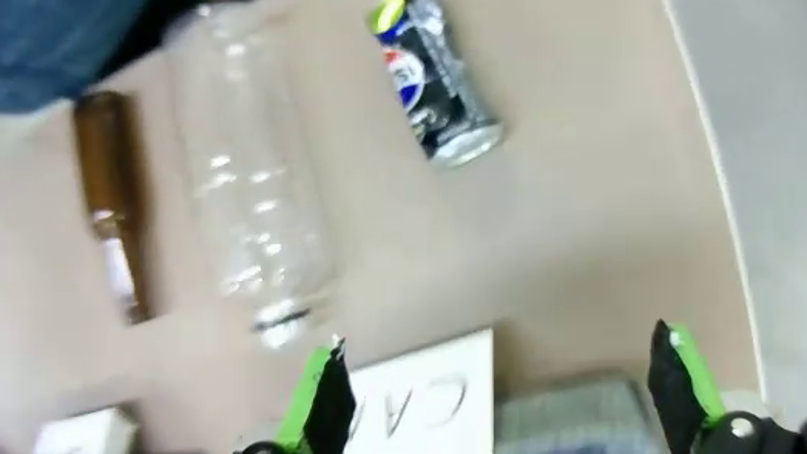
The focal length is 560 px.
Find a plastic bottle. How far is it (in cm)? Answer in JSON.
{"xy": [247, 178], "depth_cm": 39.6}
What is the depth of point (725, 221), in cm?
34.9
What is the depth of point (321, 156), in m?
0.39
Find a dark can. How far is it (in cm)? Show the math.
Pixel: (432, 74)
Edge pixels: (396, 92), (461, 60)
Span in the image = sqrt((461 - 396)^2 + (92 - 60)^2) = 72 px
Real span ≈ 4.4 cm
Depth = focal length * real span / span in the image = 560 * 4.4 / 72 = 34.2 cm
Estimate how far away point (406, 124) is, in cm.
37.9
